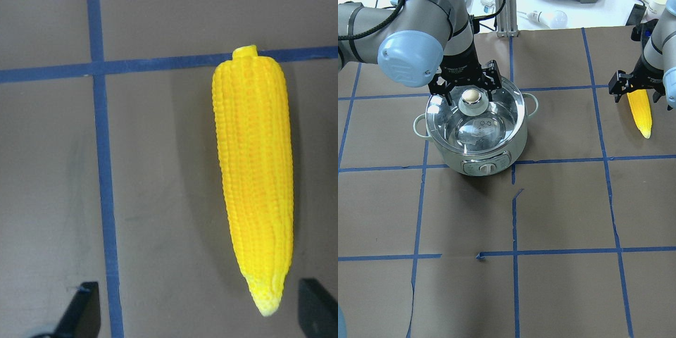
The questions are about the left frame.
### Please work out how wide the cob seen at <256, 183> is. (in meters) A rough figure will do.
approx. 0.05 meters

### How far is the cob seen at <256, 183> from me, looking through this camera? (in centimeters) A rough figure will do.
approx. 22 centimeters

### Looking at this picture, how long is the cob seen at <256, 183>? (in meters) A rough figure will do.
approx. 0.19 meters

